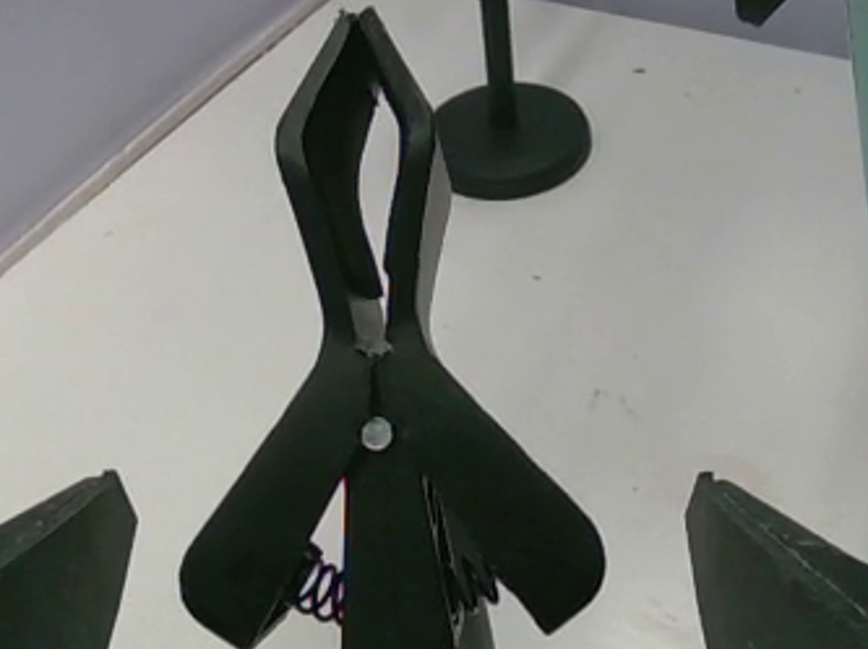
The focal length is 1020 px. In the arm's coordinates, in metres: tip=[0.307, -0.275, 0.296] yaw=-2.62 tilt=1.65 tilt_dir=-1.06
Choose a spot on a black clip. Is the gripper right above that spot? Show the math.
Black clip: pixel (381, 426)
Going straight down, the gripper lands at: (406, 508)
Gap right in the picture ≈ 0.002 m
Gap up in the picture ≈ -0.009 m, after correcting for the viewing angle (in raw pixels, the point is above the landing spot)
Picture right, in the arm's axes = (cos(yaw), sin(yaw)) = (cos(-2.62), sin(-2.62)) = (-0.867, -0.498)
Picture up, in the arm's axes = (-sin(yaw), cos(yaw)) = (0.498, -0.867)
Move = gap right × picture right + gap up × picture up = 0.002 × (-0.867, -0.498) + (-0.009) × (0.498, -0.867) = (-0.006, 0.007) m
Goal = tip + move = (0.307, -0.275) + (-0.006, 0.007) = (0.301, -0.268) m
Length of the move = √((-0.006)² + 0.007²) = 0.009 m
Lined up (within 0.02 m)? 0.009 < 0.02, so yes
